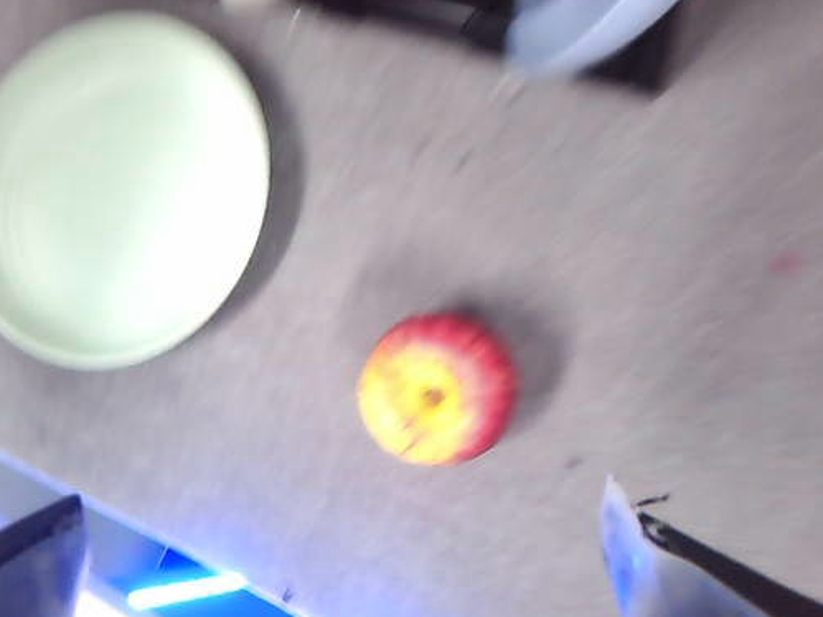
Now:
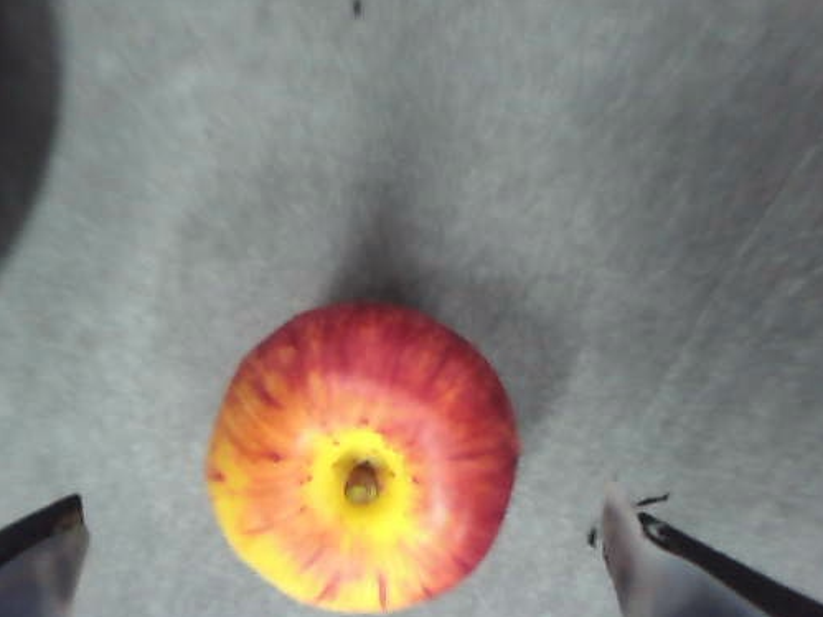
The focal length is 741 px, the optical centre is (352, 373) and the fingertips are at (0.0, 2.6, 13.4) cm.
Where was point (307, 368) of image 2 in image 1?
[409, 337]
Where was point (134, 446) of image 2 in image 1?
[321, 387]
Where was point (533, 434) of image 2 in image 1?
[543, 400]
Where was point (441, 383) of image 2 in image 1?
[474, 348]
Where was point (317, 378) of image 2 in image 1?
[413, 341]
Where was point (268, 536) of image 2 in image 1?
[382, 417]
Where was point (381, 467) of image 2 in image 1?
[442, 388]
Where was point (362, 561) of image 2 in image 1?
[426, 435]
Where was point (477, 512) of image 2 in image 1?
[487, 413]
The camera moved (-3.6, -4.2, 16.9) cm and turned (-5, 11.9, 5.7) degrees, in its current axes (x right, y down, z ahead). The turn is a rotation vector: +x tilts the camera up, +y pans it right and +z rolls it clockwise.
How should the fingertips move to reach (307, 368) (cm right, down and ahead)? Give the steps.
Same point in image 1: (409, 337)
Lens distortion: small
Corrected for the turn = (409, 337) rotated by (5, -11.9, -5.7) degrees = (247, 273)
Shift in y = 273 - 368 = -95 px
Pixels from centre = 273 - 373 = -100 px
Depth = (focal length × move down - pixels from centre × move ahead) / shift = (741 × (-4.2) - (-100) × 16.9) / (-95) = (-3112.2 - (-1690)) / (-95) = -1422.2 / (-95) = 15.0 cm
Right of the camera = (x - centre x) × depth / focal length = (307 - 352) × 15.0 / 741 = -0.9 cm
Down from the camera = (y - centre y) × depth / focal length = (368 - 373) × 15.0 / 741 = -0.1 cm
From the fingertips = (right, down, depth) - fingertips = (-0.9, -0.1, 15.0) - (0.0, 2.6, 13.4) = (-0.9, -2.7, 1.6) cm
Is that point where the fingertips would close? no
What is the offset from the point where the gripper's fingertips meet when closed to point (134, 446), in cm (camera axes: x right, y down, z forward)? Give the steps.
Same point in image 1: (321, 387)
Lens distortion: small
Corrected for the turn = (321, 387) rotated by (5, -11.9, -5.7) degrees = (161, 333)
Shift in y = 333 - 446 = -113 px
Pixels from centre = 333 - 373 = -40 px
Depth = (focal length × move down - pixels from centre × move ahead) / shift = (741 × (-4.2) - (-40) × 16.9) / (-113) = (-3112.2 - (-676)) / (-113) = -2436.2 / (-113) = 21.6 cm
Right of the camera = (x - centre x) × depth / focal length = (134 - 352) × 21.6 / 741 = -6.4 cm
Down from the camera = (y - centre y) × depth / focal length = (446 - 373) × 21.6 / 741 = 2.1 cm
From the fingertips = (right, down, depth) - fingertips = (-6.4, 2.1, 21.6) - (0.0, 2.6, 13.4) = (-6.4, -0.5, 8.2) cm
Is that point where the fingertips would close? no
